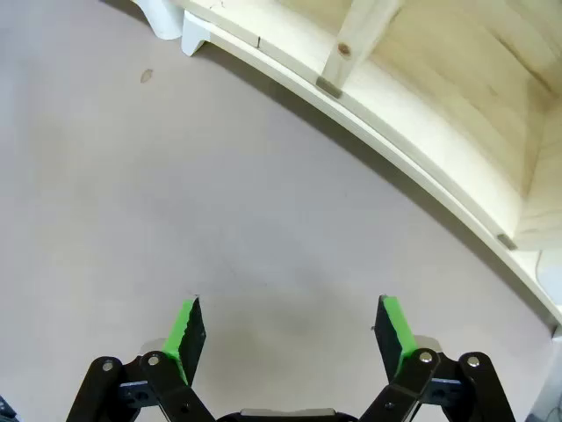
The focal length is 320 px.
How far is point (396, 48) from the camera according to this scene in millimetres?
220

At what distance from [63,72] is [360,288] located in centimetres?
36.1

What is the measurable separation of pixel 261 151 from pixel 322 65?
0.291 ft

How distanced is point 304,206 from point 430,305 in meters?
0.15

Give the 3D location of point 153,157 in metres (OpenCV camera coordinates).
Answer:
(-0.108, -0.051, 0.251)

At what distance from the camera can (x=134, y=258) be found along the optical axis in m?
0.24

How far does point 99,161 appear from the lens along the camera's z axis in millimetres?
244

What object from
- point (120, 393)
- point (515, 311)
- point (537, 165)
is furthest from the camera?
point (515, 311)

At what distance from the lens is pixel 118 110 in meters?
0.25

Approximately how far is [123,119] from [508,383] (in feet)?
1.61

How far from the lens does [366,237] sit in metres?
0.26

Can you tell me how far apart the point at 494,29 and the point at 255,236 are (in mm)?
307

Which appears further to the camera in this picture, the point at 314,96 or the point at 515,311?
the point at 515,311

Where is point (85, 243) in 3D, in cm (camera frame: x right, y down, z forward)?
(-16.5, 2.1, 23.2)

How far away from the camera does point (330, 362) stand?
9.58 inches

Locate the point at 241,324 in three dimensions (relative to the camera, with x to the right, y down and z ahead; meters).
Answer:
(-0.031, 0.084, 0.240)

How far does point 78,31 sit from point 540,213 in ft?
1.58

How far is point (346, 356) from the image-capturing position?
0.25 m

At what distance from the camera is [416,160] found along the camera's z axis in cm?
21.9

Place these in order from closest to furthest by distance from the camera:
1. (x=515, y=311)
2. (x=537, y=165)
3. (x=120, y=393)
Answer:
(x=120, y=393) < (x=537, y=165) < (x=515, y=311)

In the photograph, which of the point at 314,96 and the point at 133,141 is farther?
the point at 133,141

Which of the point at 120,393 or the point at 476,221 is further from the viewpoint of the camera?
the point at 476,221

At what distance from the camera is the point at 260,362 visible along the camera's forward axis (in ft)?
0.78
